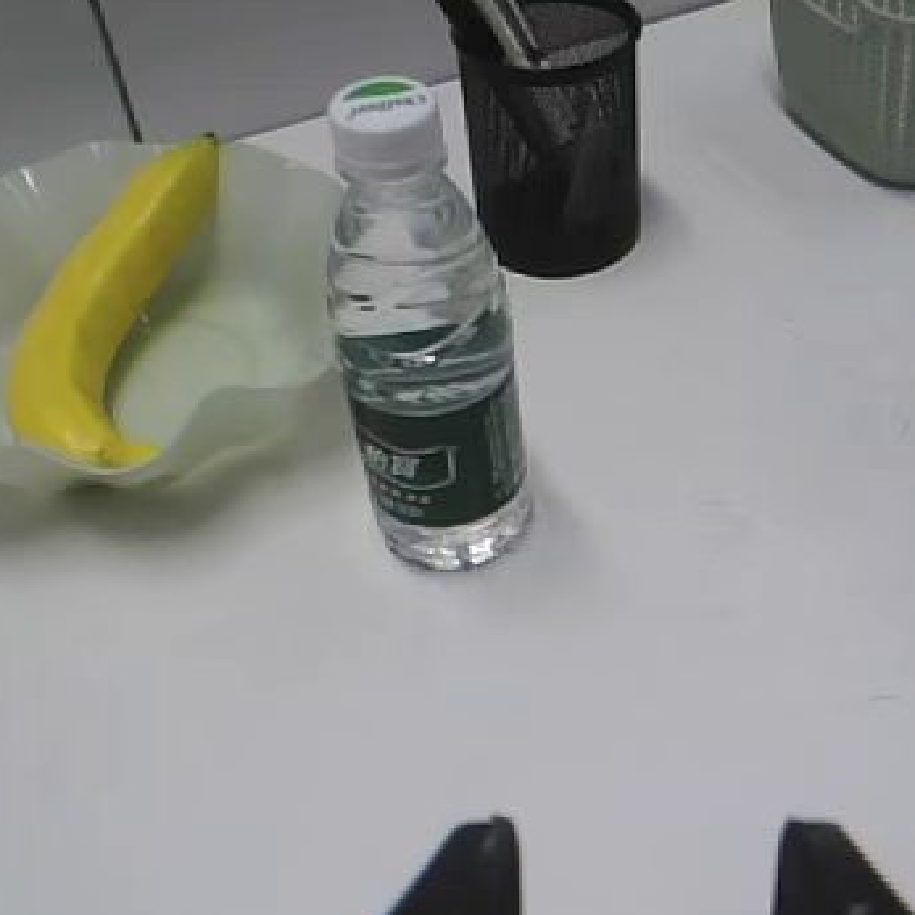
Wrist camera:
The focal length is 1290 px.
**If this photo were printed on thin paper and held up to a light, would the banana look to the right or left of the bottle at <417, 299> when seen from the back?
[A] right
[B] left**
[A] right

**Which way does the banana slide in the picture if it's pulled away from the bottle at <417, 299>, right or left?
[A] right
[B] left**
[B] left

